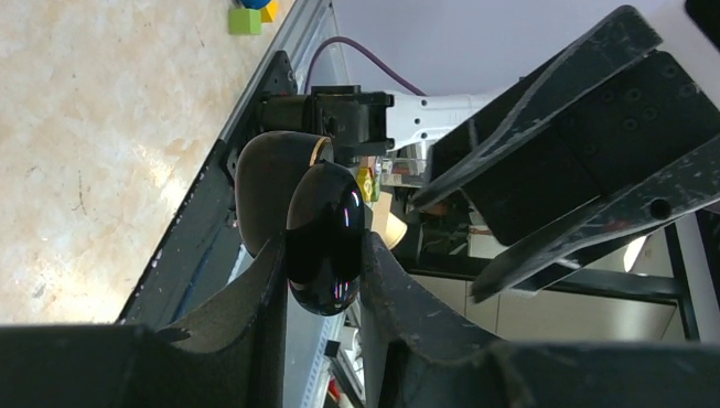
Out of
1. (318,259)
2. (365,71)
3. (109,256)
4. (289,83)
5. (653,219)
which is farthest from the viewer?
(365,71)

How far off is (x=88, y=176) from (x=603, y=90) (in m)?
0.319

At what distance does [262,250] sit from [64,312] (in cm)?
26.7

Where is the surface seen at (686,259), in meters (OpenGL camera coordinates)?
(2.826, -0.479, -4.337)

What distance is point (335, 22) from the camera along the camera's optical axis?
31.51 inches

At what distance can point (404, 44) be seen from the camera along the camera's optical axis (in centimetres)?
80.9

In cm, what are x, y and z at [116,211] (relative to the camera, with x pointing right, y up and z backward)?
(-18.7, -0.6, -35.3)

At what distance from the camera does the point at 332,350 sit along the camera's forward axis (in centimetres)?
87.0

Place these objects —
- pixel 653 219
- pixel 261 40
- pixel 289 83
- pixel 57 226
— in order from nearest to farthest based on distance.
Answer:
pixel 653 219, pixel 57 226, pixel 261 40, pixel 289 83

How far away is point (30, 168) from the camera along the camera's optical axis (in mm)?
277

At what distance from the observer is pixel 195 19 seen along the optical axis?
0.426 meters

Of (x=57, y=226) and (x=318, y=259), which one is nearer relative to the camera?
(x=318, y=259)

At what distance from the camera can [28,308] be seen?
0.286 meters

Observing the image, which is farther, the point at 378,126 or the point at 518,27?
the point at 518,27

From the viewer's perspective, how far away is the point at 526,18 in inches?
28.62

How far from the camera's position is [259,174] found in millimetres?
152

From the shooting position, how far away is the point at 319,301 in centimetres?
13.6

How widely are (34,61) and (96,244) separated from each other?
0.133 metres

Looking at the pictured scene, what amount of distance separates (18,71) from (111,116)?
0.258ft

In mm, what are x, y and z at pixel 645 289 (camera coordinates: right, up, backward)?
(2481, -741, -4346)

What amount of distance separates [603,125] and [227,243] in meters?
0.394

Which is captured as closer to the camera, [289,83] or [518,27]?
[289,83]

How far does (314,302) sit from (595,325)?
15.835 feet
